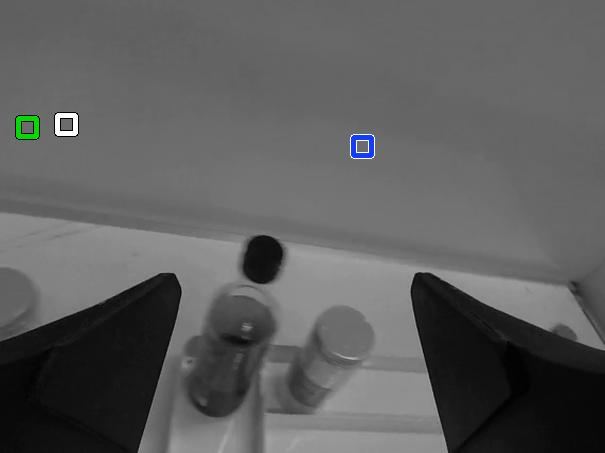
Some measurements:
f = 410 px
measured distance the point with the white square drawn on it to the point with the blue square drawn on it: 38 centimeters
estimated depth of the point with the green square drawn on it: 52 centimeters
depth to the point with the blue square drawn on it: 56 centimeters
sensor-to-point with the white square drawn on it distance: 52 centimeters
